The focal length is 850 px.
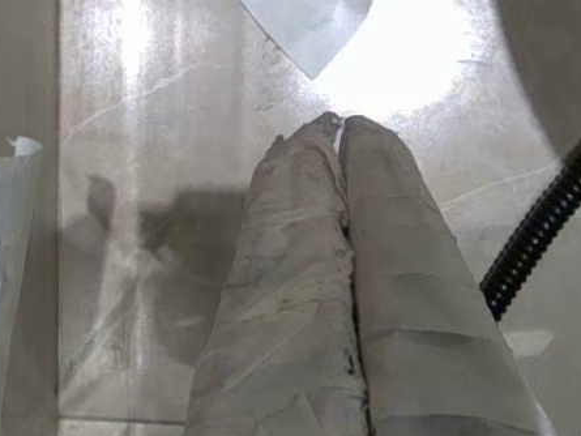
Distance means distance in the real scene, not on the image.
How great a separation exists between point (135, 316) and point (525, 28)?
1.096 ft

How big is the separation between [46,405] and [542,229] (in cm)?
36.2

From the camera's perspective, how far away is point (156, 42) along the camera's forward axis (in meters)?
0.571

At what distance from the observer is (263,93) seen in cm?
57.4

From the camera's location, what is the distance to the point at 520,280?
602 mm

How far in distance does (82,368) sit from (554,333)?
33.2 cm

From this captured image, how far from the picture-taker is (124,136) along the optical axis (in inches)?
22.61

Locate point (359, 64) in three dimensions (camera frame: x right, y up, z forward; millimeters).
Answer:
(46, 106, 581)

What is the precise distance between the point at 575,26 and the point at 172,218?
0.307 metres

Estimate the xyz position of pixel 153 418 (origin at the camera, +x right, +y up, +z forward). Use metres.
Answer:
(-0.096, -0.138, 0.588)

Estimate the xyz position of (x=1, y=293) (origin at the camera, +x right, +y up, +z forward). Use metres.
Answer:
(-0.086, -0.022, 0.250)

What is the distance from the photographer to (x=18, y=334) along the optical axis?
52.2 cm

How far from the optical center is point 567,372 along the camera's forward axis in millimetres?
615

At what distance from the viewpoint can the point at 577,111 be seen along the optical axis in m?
0.594

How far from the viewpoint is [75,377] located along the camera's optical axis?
1.911 ft

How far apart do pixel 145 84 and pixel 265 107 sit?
83mm

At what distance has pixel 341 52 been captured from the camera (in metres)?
0.578
